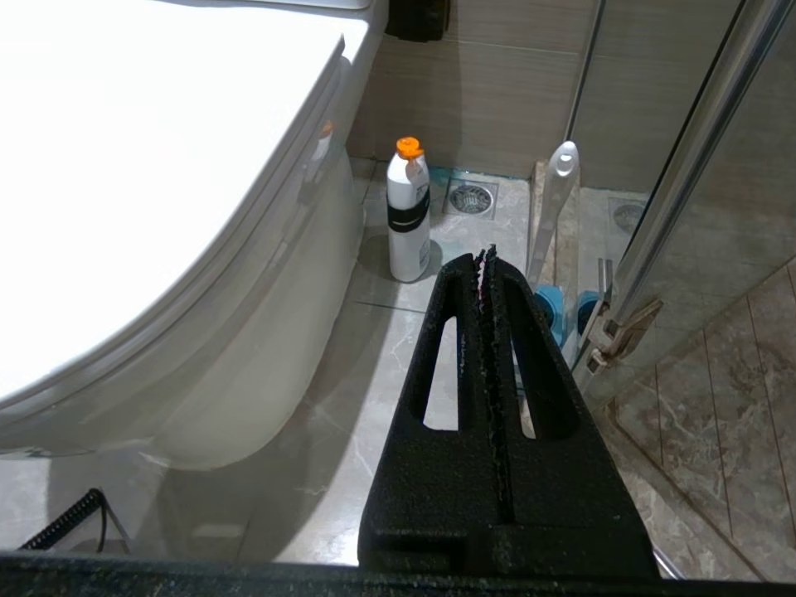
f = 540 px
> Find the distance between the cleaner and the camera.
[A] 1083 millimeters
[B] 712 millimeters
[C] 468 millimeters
[B] 712 millimeters
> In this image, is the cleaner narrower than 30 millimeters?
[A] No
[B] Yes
[A] No
